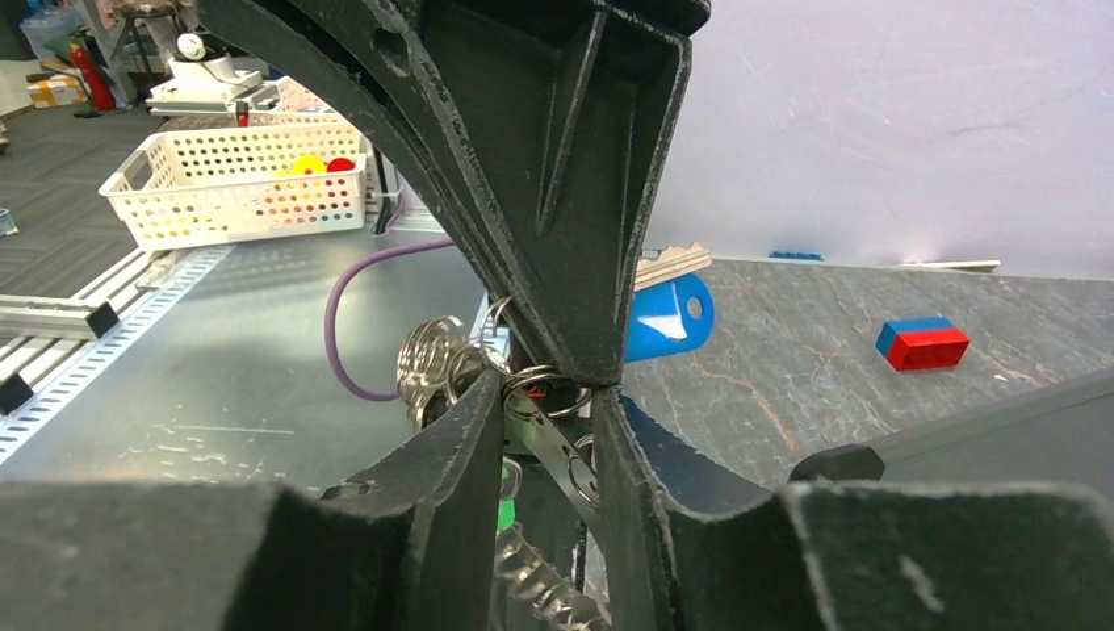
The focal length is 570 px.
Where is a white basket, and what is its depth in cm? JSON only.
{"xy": [214, 197], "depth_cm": 68.1}
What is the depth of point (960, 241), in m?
0.734
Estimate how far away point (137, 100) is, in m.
3.240
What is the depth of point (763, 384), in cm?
52.6
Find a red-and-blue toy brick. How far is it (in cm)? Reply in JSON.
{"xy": [922, 342], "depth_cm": 52.4}
